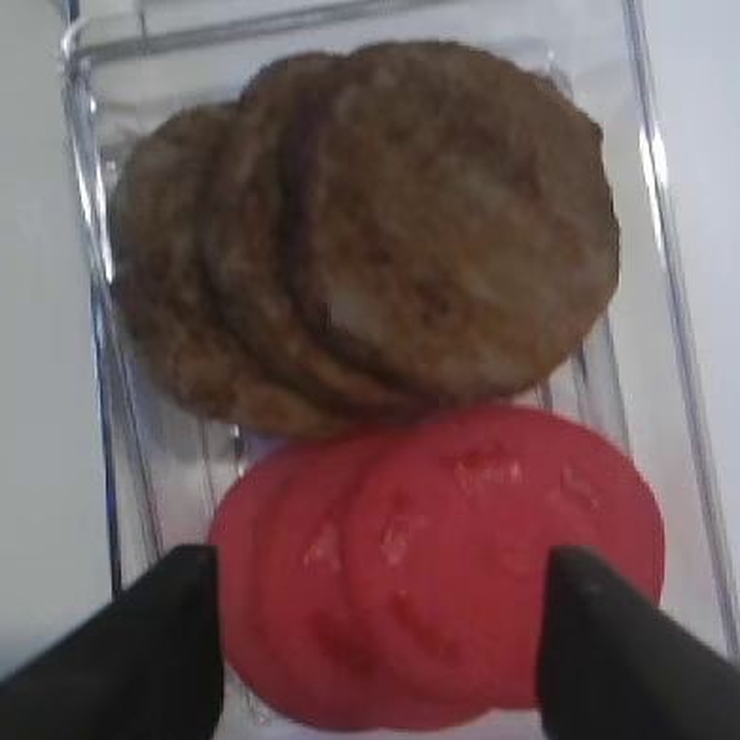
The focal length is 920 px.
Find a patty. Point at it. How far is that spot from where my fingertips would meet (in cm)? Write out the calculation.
Where the fingertips would meet: pixel (380, 614), depth ≈ 12.2 cm
Patty: pixel (451, 256), depth ≈ 21.4 cm
Ahead = object depth - fingertip depth = 21.4 - 12.2 = 9.2 cm
Right of the fingertips ≈ 1.6 cm
Down from the fingertips ≈ -6.4 cm
Total distance = √(ahead² + right² + down²) = √(9.2² + 1.6² + (-6.4)²) = 11.3 cm
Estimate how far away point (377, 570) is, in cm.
23.6
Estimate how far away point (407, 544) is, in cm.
23.7
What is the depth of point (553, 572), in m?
0.110
